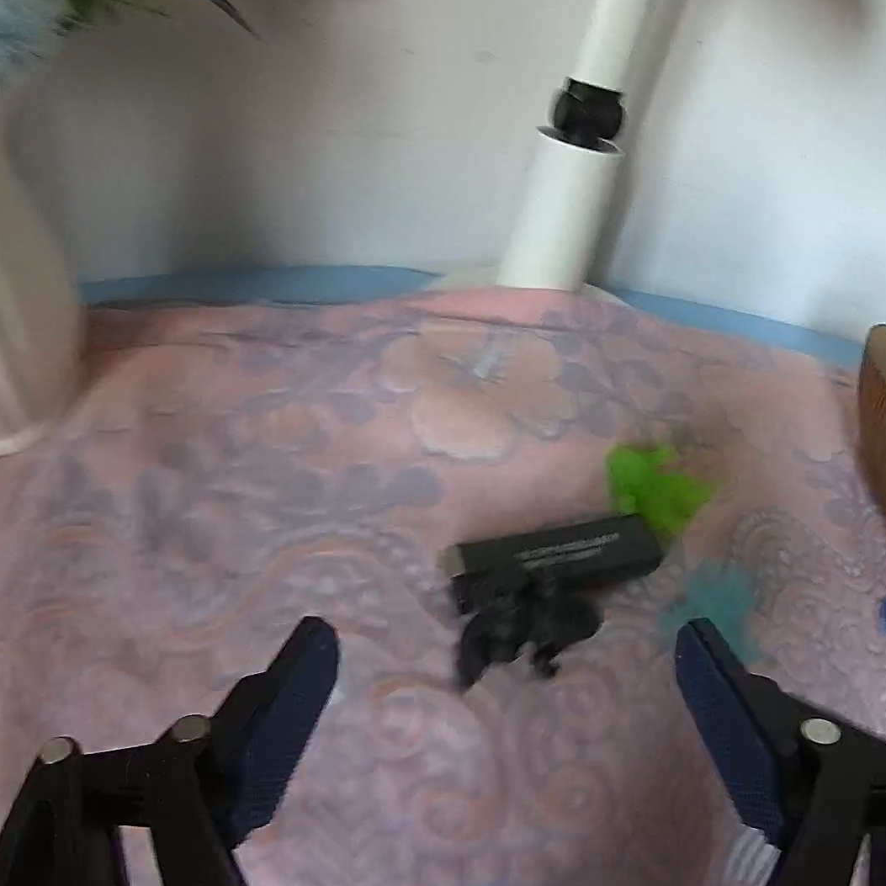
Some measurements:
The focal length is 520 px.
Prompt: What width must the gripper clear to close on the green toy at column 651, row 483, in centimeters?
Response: Around 4 centimeters, I'd say.

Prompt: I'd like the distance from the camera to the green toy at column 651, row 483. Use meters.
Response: Looks like 0.20 meters.

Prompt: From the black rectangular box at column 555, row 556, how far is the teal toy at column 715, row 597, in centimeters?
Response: That's roughly 7 centimeters.

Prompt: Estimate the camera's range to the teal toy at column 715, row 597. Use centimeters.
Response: The teal toy at column 715, row 597 sits about 18 centimeters away.

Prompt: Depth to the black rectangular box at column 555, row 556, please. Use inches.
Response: I'd estimate 7 inches.

